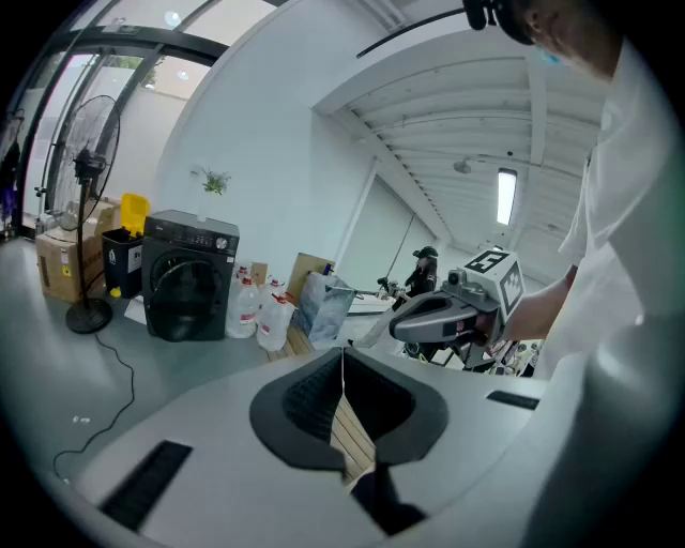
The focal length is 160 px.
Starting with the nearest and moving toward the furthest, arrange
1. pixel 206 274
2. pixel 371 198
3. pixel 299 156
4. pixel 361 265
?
pixel 206 274, pixel 299 156, pixel 371 198, pixel 361 265

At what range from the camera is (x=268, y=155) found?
1.321 metres

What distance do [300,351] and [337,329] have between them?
2.063 feet

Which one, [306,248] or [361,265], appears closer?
[306,248]

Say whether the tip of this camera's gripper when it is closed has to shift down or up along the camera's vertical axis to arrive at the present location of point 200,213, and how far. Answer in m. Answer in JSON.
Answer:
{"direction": "up", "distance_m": 0.453}

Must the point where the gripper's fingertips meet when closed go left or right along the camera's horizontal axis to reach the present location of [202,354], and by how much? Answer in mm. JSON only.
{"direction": "left", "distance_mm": 977}

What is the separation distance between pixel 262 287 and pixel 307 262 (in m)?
0.742

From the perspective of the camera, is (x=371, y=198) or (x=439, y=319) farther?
(x=371, y=198)

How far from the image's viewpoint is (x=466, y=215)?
9.270 feet

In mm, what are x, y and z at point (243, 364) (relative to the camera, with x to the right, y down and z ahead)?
(-726, 676, 988)

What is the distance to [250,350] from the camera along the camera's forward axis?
1139mm

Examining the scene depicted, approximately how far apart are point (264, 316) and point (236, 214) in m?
1.027

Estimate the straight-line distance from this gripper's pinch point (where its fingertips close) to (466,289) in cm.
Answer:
18.2

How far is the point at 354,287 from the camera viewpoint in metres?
2.985

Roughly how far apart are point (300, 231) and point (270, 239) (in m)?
0.366

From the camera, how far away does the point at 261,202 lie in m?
1.483

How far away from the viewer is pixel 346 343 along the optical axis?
2.156 metres

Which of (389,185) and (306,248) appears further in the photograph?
(389,185)

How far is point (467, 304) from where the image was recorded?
17.7 cm

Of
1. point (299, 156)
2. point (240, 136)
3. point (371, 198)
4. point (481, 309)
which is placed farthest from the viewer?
point (371, 198)

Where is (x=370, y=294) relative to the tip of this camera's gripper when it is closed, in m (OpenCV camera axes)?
(0.603, 0.422, 3.308)

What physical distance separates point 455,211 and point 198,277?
13.620ft

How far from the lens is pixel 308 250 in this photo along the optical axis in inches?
80.34

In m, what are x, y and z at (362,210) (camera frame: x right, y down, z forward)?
(0.307, -0.965, 2.392)

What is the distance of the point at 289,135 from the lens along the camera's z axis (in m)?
1.339

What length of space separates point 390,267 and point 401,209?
4.093ft

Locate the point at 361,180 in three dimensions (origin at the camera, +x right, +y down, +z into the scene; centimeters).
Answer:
(26.5, -130.1, 208.4)
